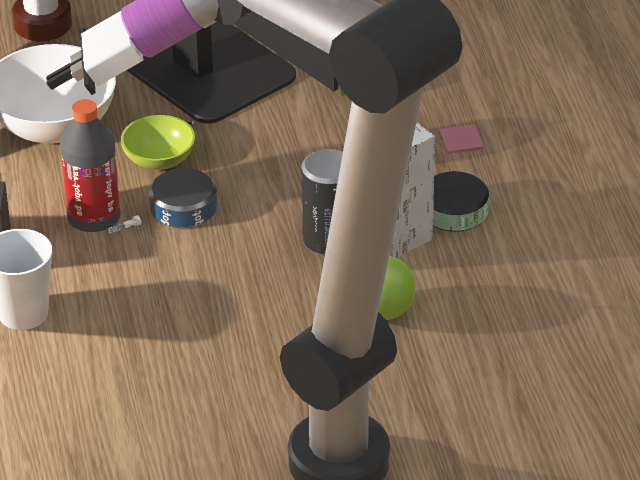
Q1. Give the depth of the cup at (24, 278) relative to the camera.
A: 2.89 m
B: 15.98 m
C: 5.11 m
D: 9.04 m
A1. A

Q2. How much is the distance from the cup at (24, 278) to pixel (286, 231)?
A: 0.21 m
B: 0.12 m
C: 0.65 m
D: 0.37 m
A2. D

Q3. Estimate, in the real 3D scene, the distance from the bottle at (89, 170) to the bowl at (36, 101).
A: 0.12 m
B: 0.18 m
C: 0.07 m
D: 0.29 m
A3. D

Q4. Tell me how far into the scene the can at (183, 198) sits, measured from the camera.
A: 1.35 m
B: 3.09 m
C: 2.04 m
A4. B

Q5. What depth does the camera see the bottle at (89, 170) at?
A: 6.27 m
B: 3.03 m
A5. B

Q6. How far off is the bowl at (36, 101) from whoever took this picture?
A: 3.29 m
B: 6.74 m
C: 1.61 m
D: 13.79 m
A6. A

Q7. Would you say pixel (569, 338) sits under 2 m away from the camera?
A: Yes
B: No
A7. B

